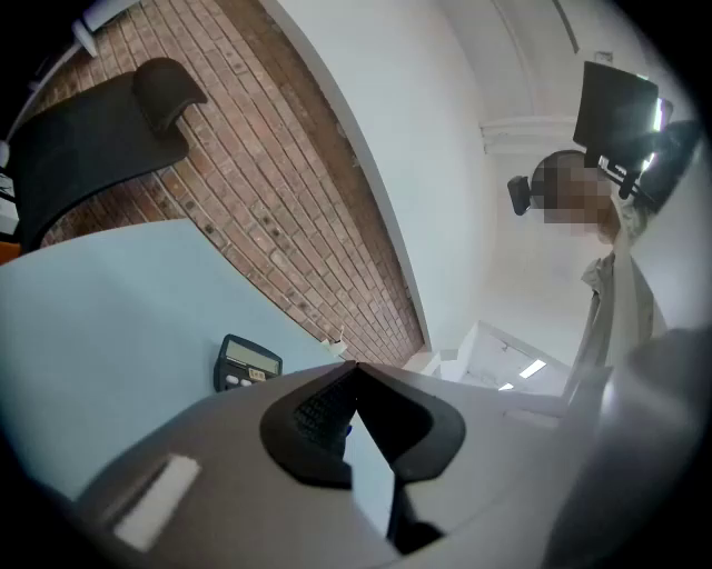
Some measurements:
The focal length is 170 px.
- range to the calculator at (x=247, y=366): 19.5 cm
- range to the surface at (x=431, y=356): 175.8 cm
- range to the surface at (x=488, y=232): 154.7 cm
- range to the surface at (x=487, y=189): 125.6 cm
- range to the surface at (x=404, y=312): 133.8 cm
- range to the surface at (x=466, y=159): 92.2 cm
